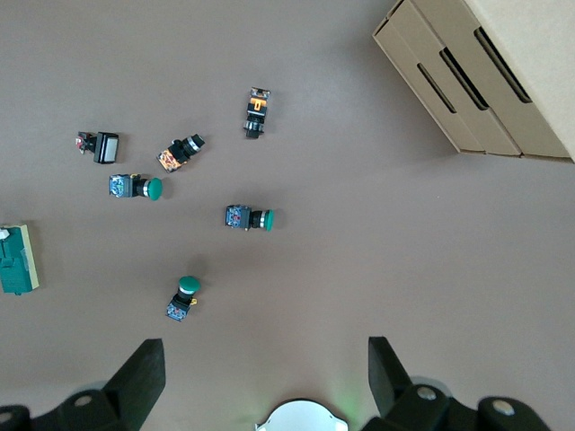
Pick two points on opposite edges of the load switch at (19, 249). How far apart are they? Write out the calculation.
Actual size ≈ 12.5 cm
Endpoints: (19, 225), (19, 294)
Size in pixels = 294 − 225 = 69 px
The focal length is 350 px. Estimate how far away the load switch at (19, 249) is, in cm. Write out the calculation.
Distance from the camera = focal length × actual size ÷ size in pixels = 350 × 12.5 ÷ 69 = 63.4 cm
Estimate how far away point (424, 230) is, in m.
0.616
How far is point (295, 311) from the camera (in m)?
0.654
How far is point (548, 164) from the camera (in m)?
0.587
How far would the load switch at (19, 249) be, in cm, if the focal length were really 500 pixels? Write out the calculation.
Distance from the camera = focal length × actual size ÷ size in pixels = 500 × 12.5 ÷ 69 = 90.6 cm
